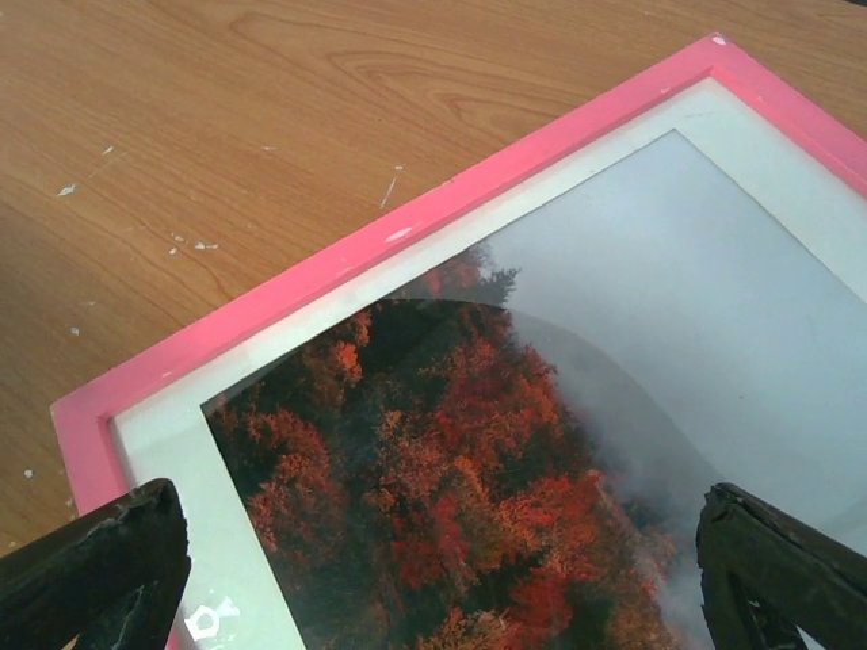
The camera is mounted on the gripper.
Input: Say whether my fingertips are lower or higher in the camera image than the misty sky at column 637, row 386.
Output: Lower.
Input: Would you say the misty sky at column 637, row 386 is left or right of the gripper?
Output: Right.
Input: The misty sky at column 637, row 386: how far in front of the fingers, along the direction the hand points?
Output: 5.5 in.
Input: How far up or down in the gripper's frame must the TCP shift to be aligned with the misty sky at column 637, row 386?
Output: 2.8 in down.
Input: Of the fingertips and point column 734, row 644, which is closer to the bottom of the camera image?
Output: Point column 734, row 644.
